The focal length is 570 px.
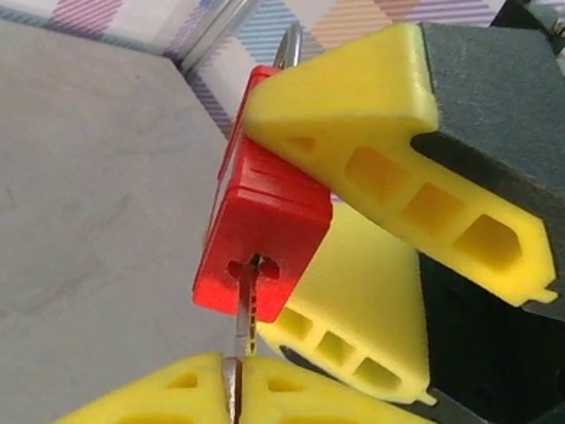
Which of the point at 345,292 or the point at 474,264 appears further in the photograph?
the point at 345,292

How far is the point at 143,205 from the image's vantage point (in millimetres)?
534

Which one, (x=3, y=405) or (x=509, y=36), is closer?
(x=509, y=36)

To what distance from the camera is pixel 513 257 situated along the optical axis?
4.09 inches

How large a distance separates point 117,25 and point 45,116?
0.869ft

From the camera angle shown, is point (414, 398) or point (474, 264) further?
point (414, 398)

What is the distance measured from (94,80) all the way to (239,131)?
55.7 cm

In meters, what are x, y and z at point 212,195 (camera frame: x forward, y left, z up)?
(0.638, 0.080, 0.019)

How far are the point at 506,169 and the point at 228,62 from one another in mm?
794

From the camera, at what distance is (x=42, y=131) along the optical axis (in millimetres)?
496

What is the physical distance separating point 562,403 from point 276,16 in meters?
0.75

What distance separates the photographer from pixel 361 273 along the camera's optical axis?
147 millimetres

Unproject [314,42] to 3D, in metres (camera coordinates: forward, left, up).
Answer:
(0.775, -0.044, 0.234)

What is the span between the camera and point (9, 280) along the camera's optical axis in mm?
373

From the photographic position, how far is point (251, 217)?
106mm

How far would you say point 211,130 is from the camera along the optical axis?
0.74 meters

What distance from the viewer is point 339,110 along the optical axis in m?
0.10

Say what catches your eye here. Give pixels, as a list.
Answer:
- key [242, 320]
